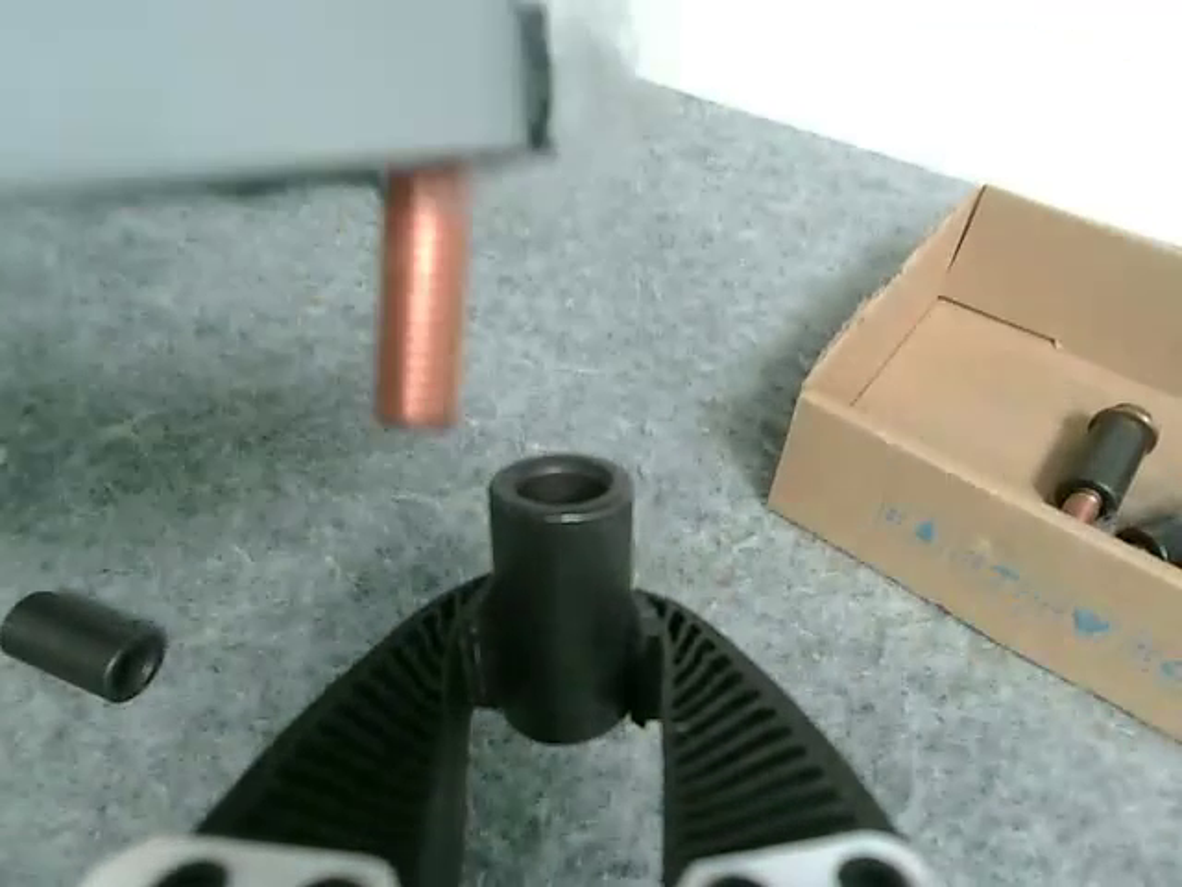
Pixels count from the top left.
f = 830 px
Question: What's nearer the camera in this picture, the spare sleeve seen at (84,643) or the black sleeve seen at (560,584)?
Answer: black sleeve

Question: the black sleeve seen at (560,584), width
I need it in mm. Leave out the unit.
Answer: 20

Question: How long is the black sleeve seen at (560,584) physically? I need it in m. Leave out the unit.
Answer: 0.039

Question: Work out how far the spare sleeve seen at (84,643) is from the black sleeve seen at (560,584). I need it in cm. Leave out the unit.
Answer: 15.6

